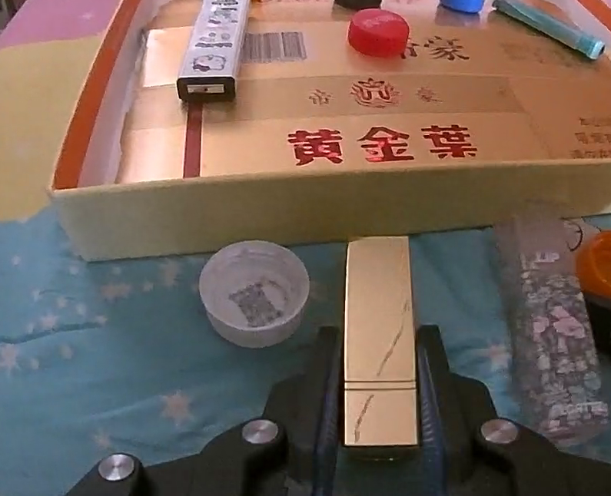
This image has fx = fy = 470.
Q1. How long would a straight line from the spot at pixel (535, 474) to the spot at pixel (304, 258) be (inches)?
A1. 3.8 in

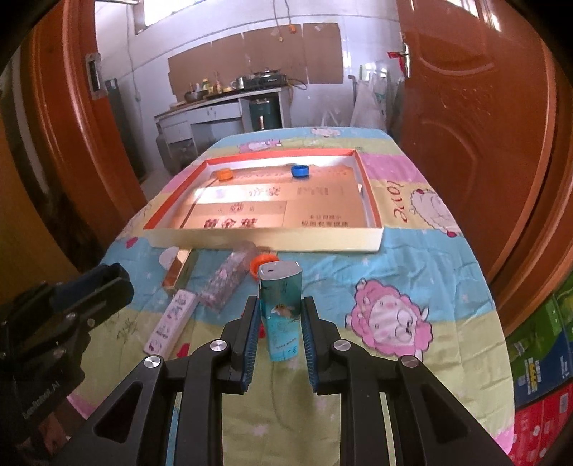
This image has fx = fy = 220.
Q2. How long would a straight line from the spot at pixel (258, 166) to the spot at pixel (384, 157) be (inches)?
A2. 10.5 in

